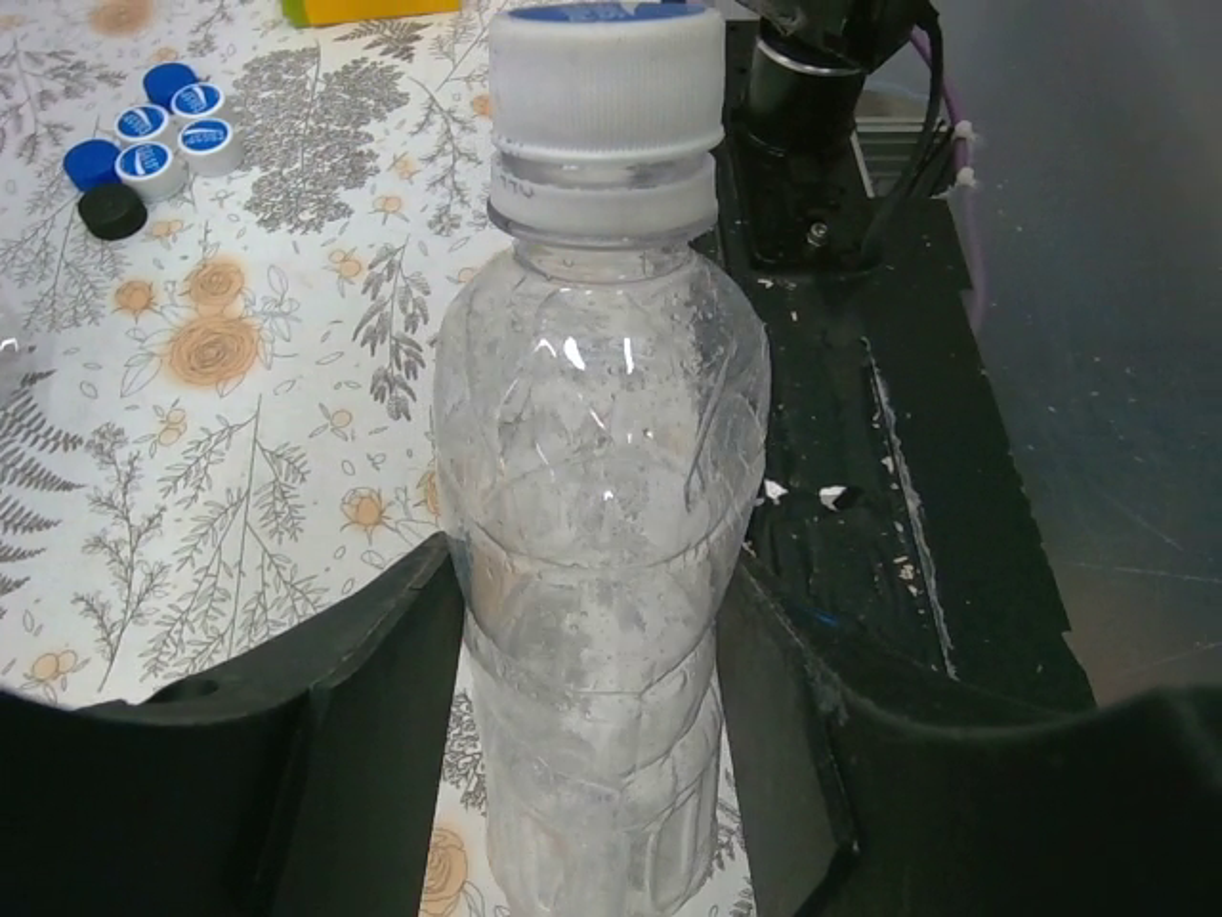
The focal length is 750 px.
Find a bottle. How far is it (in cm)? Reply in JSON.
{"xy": [600, 400], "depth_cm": 10.4}
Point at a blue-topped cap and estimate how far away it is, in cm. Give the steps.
Pixel: (90, 161)
Endpoints: (65, 172), (116, 156)
Size in pixels = √((116 - 65)² + (172 - 156)²) = 53 px
True size ≈ 2.7 cm
Depth = focal length × true size / size in pixels = 750 × 2.7 / 53 = 38.2 cm
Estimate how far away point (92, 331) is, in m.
0.360
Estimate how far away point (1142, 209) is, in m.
0.420
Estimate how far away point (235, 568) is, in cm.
30.9
